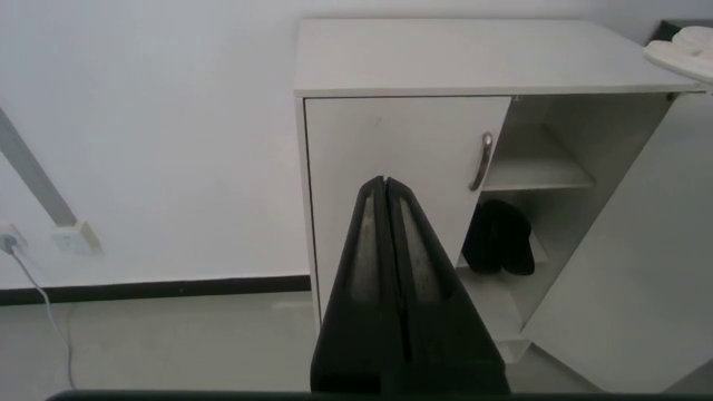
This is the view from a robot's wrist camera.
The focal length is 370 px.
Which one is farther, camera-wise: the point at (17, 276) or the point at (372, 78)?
The more distant is the point at (17, 276).
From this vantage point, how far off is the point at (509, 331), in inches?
The depth is 38.7 inches.
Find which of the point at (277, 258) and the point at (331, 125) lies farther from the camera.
The point at (277, 258) is further away.
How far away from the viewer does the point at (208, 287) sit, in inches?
It's about 45.4 inches away.
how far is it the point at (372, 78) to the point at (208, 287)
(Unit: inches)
Just about 37.0 inches.
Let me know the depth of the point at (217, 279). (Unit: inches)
I'd say 45.0 inches.
